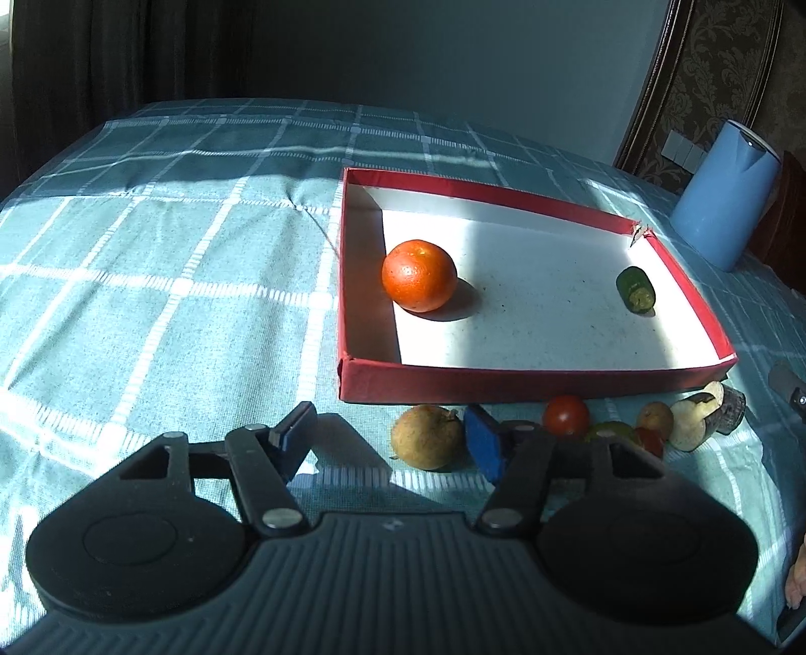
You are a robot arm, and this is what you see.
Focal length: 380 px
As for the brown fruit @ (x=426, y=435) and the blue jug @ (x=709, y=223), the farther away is the blue jug.
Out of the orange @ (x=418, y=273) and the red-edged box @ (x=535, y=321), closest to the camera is the orange.
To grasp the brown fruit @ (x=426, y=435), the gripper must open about 28 millimeters.
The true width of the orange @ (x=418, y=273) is 43 millimeters.
